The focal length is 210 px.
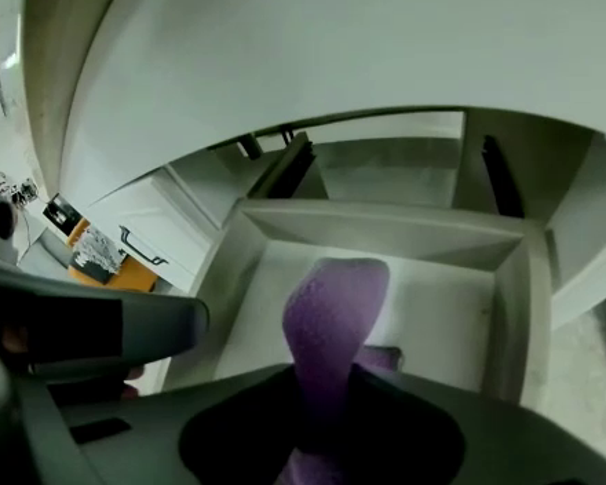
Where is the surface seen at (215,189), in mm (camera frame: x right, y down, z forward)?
(-87, -53, 201)

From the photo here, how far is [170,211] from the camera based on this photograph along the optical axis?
0.619 ft

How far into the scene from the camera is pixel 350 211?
14.4cm

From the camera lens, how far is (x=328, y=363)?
0.084 m

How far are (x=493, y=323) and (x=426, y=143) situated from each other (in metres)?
0.481

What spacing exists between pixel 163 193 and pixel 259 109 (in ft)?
0.451

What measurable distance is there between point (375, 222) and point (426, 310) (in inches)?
3.09

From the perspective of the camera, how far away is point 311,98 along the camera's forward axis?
6.6cm

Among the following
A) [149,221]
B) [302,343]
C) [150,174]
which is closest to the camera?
[302,343]

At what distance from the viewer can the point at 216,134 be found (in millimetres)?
95

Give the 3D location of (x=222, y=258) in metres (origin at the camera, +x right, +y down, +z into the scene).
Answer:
(-0.074, 0.014, 0.188)

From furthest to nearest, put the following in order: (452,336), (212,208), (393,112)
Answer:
(393,112) > (212,208) > (452,336)

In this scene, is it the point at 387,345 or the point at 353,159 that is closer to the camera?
the point at 387,345

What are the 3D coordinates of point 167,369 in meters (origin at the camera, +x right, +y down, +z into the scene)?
(-0.116, 0.102, 0.142)

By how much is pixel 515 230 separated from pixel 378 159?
514mm

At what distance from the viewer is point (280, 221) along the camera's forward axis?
190 millimetres

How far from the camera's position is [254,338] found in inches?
7.28

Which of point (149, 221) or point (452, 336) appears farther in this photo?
point (149, 221)

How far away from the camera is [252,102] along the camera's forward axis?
0.075 metres

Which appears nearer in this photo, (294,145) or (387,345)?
(387,345)

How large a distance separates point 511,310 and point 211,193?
25.8 centimetres

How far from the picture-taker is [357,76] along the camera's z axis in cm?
5.4

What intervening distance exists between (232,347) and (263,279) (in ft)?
0.252
